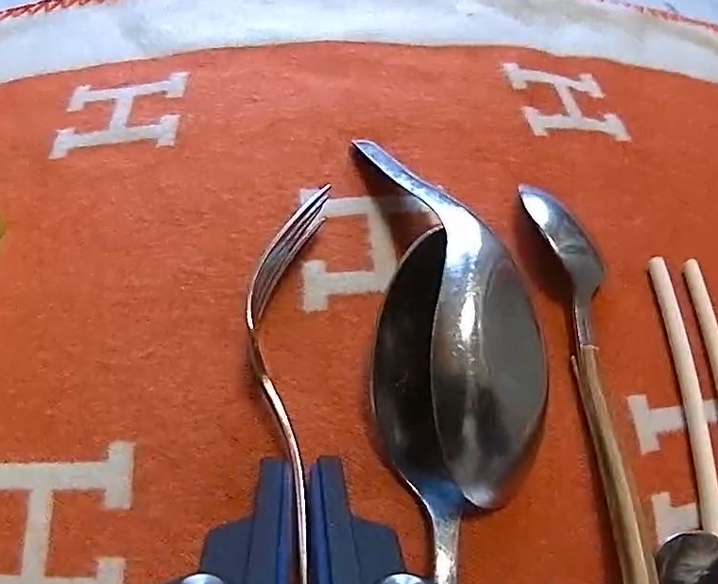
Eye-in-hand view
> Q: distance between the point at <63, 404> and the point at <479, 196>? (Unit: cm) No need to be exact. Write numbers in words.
fourteen centimetres
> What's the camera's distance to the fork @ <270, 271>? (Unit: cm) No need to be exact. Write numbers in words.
sixteen centimetres
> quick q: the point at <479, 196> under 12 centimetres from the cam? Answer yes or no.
no
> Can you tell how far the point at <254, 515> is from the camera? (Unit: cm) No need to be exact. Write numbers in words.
ten centimetres
